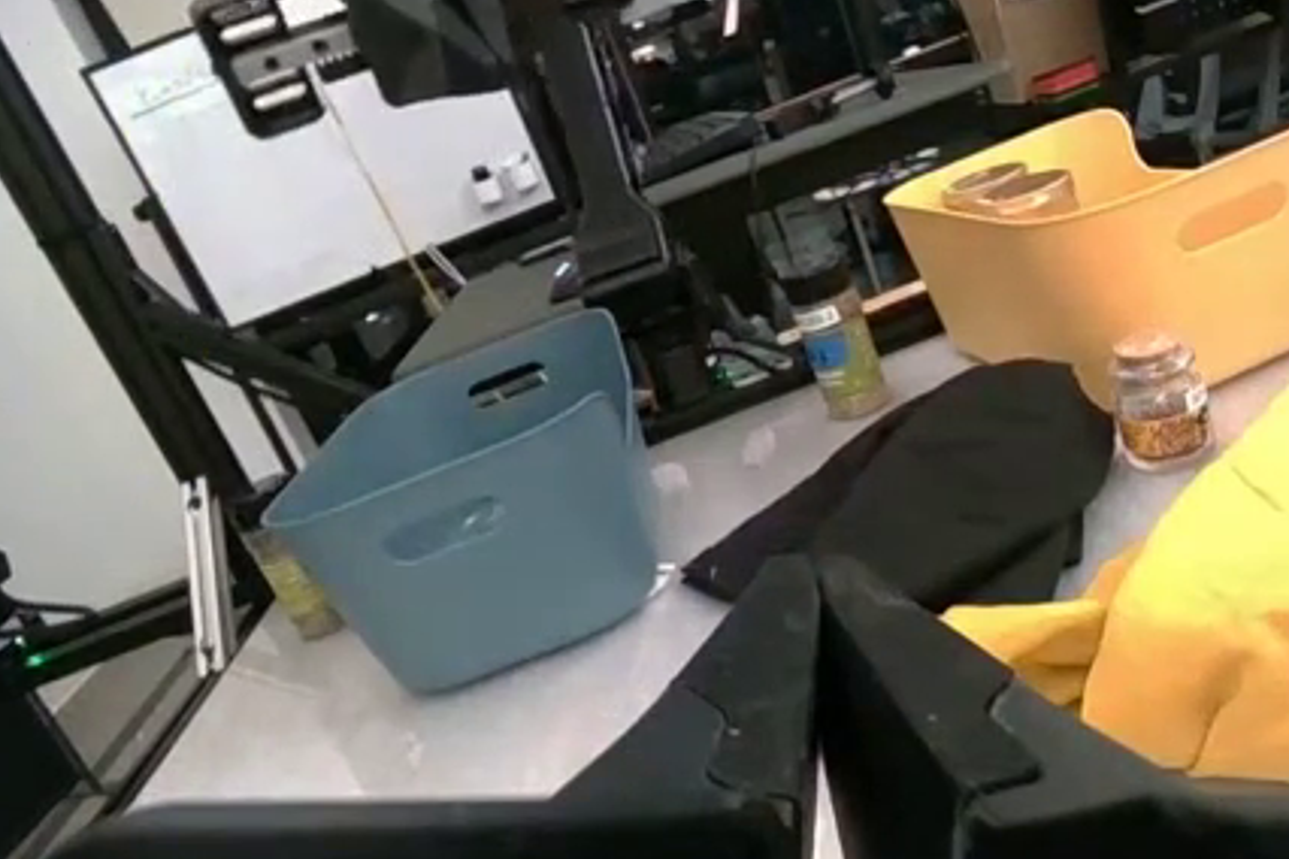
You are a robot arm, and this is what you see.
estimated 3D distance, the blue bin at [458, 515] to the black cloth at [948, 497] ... 22.8 centimeters
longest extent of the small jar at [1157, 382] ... 6.3 centimeters
